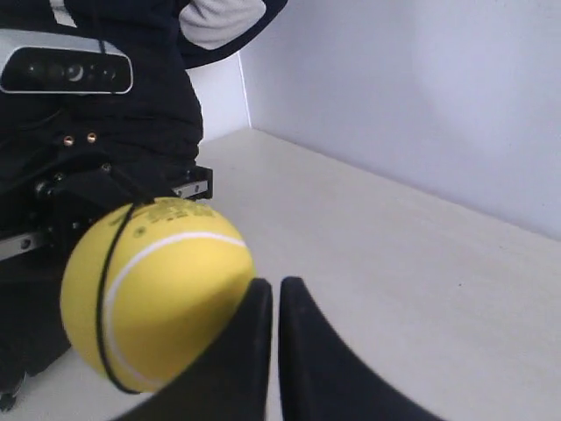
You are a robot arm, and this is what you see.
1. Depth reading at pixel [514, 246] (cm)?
52.8
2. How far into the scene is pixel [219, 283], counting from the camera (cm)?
11.7
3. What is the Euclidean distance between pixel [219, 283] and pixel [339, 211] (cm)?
56.4
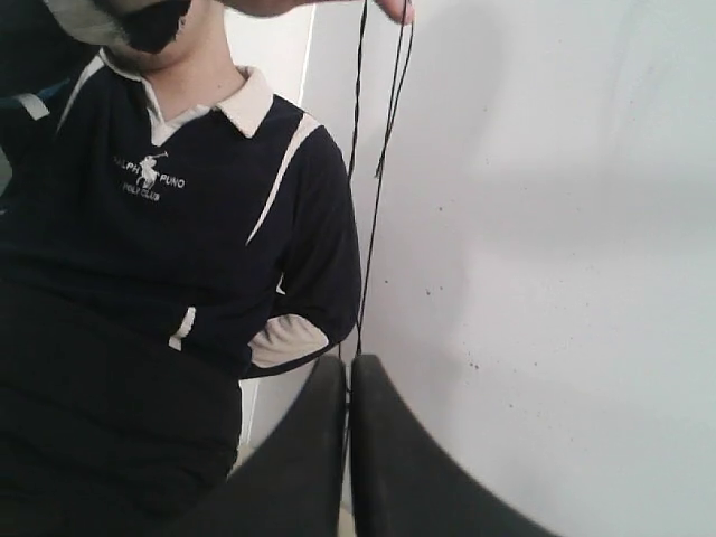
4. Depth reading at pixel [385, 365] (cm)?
100.5
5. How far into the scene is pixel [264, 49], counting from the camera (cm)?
112.3
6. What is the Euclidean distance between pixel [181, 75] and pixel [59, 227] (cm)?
22.6
